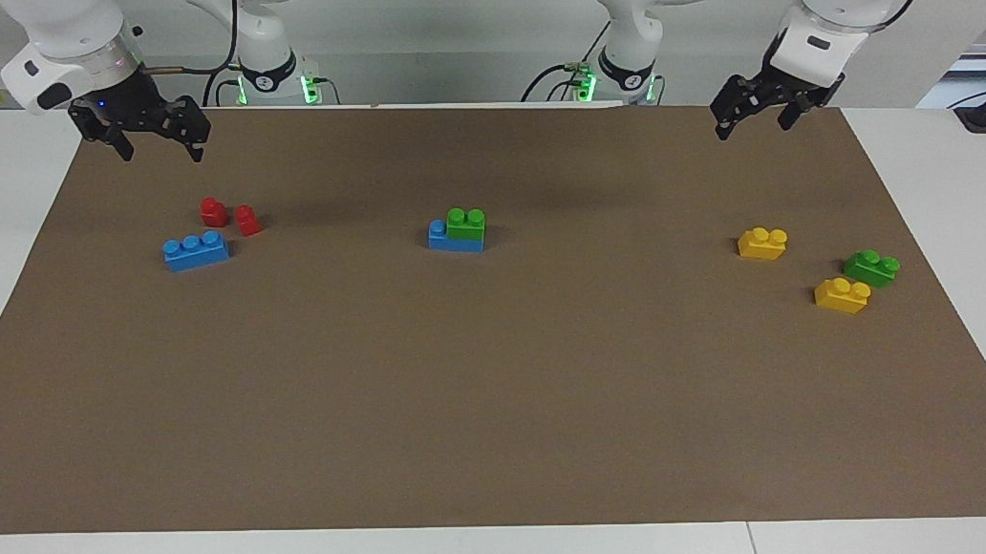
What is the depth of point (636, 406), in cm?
88.2
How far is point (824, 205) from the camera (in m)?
1.110
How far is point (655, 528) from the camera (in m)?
0.782
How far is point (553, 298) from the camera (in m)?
0.988
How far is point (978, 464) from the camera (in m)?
0.847
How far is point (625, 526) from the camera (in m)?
0.784
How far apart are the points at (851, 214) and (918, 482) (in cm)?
48.0
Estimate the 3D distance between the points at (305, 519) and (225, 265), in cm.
44.1
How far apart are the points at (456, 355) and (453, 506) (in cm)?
21.7
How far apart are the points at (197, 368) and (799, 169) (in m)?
1.158
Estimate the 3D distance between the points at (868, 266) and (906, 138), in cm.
41.2
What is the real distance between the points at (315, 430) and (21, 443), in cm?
41.5
